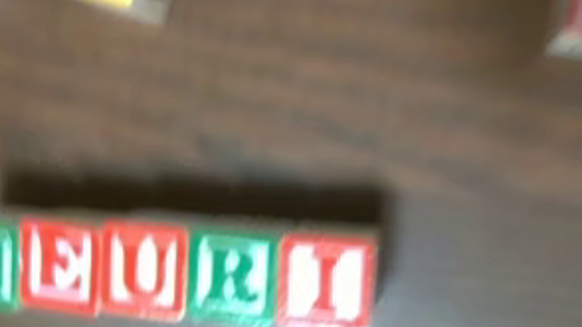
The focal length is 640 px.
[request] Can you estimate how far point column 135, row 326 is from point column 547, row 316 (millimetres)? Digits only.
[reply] 153
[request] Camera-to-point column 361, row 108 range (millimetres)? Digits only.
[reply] 228
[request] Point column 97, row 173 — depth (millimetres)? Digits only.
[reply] 249
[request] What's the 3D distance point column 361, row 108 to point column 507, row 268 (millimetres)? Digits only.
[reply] 76
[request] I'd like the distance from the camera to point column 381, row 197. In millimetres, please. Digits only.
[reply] 227
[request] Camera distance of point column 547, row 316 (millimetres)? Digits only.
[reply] 216
